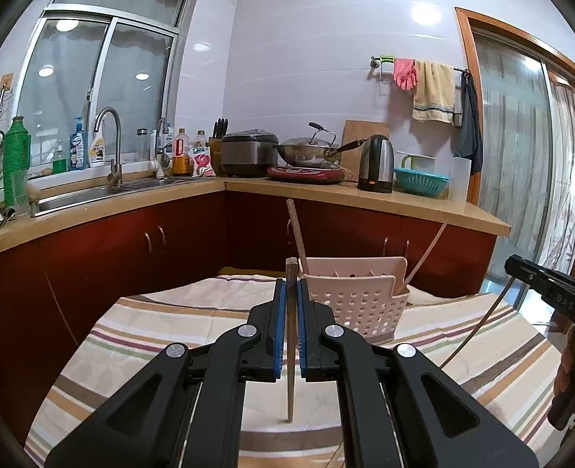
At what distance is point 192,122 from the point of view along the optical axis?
1332 millimetres

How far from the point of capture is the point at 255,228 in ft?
3.137

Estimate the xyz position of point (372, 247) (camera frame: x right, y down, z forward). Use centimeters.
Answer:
(28.9, 4.6, 74.5)

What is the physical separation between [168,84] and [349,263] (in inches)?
62.68

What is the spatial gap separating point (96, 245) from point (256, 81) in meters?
1.445

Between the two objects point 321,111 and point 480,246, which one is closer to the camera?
point 480,246

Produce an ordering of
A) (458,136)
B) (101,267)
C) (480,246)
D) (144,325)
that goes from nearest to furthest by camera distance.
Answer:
1. (144,325)
2. (101,267)
3. (480,246)
4. (458,136)

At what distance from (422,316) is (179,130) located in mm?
1356

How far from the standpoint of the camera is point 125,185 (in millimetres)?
825

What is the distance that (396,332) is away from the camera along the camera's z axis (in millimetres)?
377

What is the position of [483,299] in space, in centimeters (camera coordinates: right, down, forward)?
(53.9, 18.6, 44.2)

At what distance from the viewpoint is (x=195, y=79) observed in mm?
1228

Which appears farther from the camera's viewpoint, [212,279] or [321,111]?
[321,111]

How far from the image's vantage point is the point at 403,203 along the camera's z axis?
65.6 centimetres

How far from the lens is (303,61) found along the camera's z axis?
3.855 ft

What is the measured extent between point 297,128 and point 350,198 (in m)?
0.818

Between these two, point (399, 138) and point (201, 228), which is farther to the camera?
point (399, 138)

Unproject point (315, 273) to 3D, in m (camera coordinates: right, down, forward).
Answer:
(0.044, 0.061, 0.355)

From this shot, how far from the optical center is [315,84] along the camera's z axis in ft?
3.907

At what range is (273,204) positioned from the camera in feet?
2.892

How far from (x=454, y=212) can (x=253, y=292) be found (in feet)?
2.127

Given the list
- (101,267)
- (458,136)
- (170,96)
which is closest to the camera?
(101,267)

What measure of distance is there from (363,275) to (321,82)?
50.26 inches
